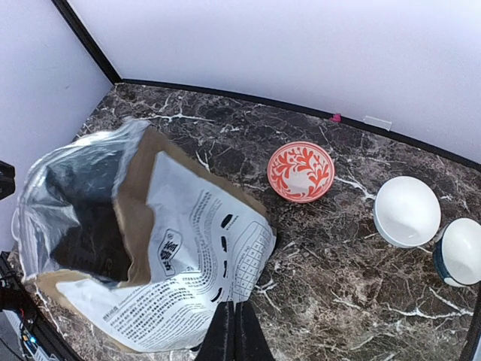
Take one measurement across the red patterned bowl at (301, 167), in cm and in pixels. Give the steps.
Actual size ≈ 11.3 cm
Edge pixels: (267, 172), (334, 172)
Apparent size = 334 - 267 = 67 px
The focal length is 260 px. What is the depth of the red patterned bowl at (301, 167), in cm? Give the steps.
Distance from the camera = focal length · actual size / apparent size = 260 · 11.3 / 67 = 43.9 cm
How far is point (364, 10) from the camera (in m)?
0.305
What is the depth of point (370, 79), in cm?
41.5
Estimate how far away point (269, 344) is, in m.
0.356
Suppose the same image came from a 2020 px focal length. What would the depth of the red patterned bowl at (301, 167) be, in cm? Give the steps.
Distance from the camera = focal length · actual size / apparent size = 2020 · 11.3 / 67 = 340.7 cm
